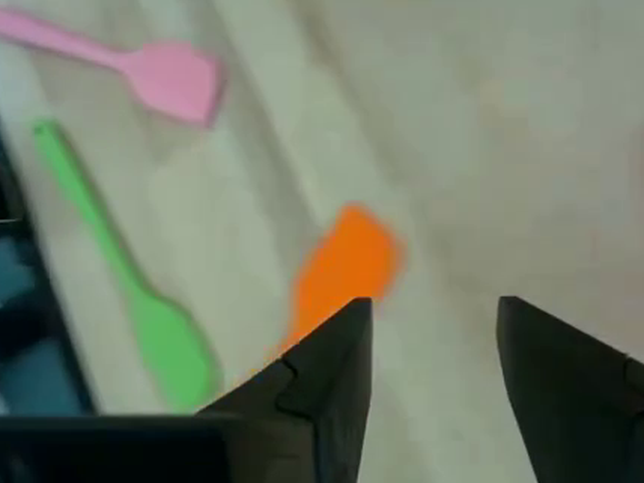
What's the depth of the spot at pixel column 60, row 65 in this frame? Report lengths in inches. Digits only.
13.5

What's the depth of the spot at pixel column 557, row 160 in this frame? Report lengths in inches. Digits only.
7.6

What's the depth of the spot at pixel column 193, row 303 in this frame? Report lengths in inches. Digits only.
11.5

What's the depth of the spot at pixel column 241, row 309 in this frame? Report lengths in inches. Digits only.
10.8

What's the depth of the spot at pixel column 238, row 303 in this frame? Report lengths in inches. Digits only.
10.9

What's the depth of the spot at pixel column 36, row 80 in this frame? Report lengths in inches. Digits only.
13.9

